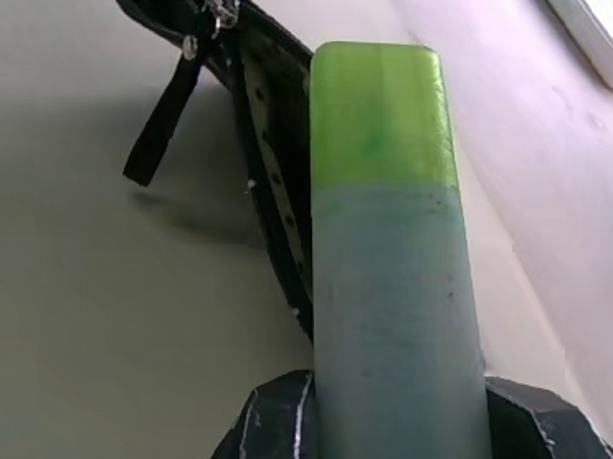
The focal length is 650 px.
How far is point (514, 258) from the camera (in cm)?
33.3
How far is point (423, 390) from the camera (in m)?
0.087
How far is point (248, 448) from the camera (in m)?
0.074
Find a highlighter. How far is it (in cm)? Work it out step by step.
Position in the image: (387, 342)
Opposite edges: (316, 384), (483, 377)
Size in pixels = sqrt((483 - 316)**2 + (384 - 377)**2) = 167 px
True size ~ 2.3 cm
Distance = focal length * true size / size in pixels = 650 * 2.3 / 167 = 9.0 cm
